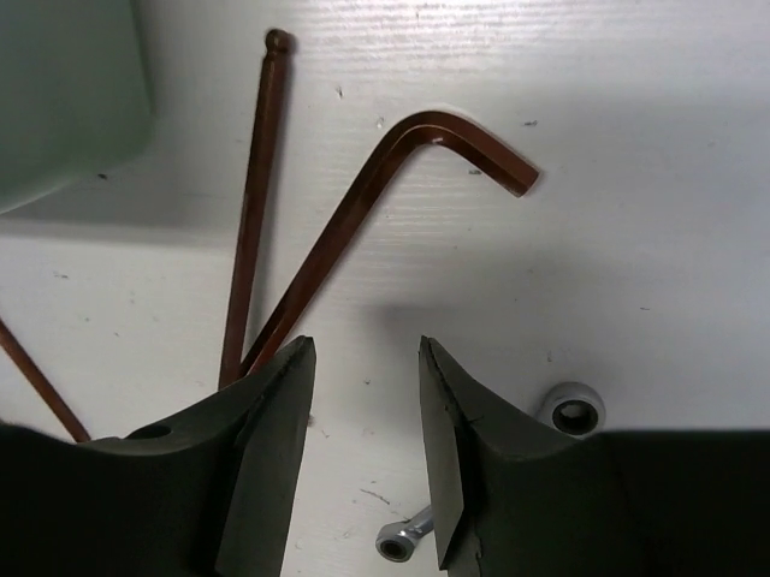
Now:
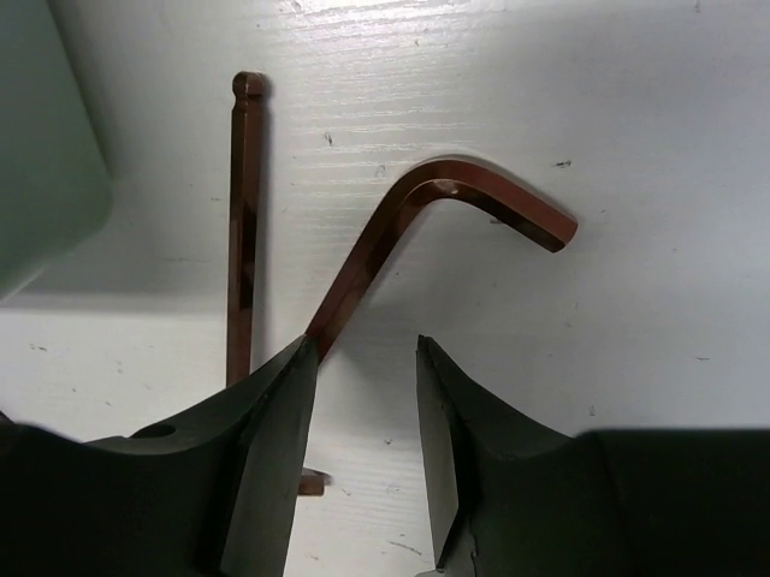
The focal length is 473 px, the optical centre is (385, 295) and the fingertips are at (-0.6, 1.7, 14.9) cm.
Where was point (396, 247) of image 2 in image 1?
[386, 189]
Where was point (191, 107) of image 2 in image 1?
[228, 58]
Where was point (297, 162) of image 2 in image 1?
[311, 111]
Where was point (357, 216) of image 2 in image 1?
[356, 162]
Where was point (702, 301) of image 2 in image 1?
[644, 252]
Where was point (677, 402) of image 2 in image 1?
[625, 351]
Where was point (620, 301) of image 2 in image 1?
[574, 247]
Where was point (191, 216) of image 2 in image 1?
[216, 156]
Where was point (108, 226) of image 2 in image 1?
[142, 159]
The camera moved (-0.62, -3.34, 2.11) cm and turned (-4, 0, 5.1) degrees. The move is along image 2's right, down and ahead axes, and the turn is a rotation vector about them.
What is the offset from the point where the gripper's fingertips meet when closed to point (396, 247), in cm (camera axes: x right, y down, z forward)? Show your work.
In image 1: (386, 189)
Lens distortion: small
Without the rotation = (386, 189) rotated by (4, 0, -5.1) degrees = (375, 154)
Shift in y = 154 - 247 = -93 px
Pixels from centre = 154 - 295 = -141 px
Depth = (focal length * move down - pixels from centre * move ahead) / shift = (473 * (-3.34) - (-141) * 2.11) / (-93) = (-1579.82 - (-297.51)) / (-93) = -1282.31 / (-93) = 13.8 cm
Right of the camera = (x - centre x) * depth / focal length = (396 - 385) * 13.8 / 473 = 0.3 cm
Down from the camera = (y - centre y) * depth / focal length = (247 - 295) * 13.8 / 473 = -1.4 cm
Offset = (right, down, depth) - fingertips = (0.3, -1.4, 13.8) - (-0.6, 1.7, 14.9) = (0.9, -3.1, -1.1) cm
Between the fingers? no
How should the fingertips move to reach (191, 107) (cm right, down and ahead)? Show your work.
In image 1: (228, 58)
Lens distortion: small
Without the rotation = (228, 58) rotated by (4, 0, -5.1) degrees = (199, 31)
Shift in y = 31 - 107 = -76 px
Pixels from centre = 31 - 295 = -264 px
Depth = (focal length * move down - pixels from centre * move ahead) / shift = (473 * (-3.34) - (-264) * 2.11) / (-76) = (-1579.82 - (-557.04)) / (-76) = -1022.78 / (-76) = 13.5 cm
Right of the camera = (x - centre x) * depth / focal length = (191 - 385) * 13.5 / 473 = -5.5 cm
Down from the camera = (y - centre y) * depth / focal length = (107 - 295) * 13.5 / 473 = -5.4 cm
Offset = (right, down, depth) - fingertips = (-5.5, -5.4, 13.5) - (-0.6, 1.7, 14.9) = (-4.9, -7.1, -1.4) cm
Between the fingers? no
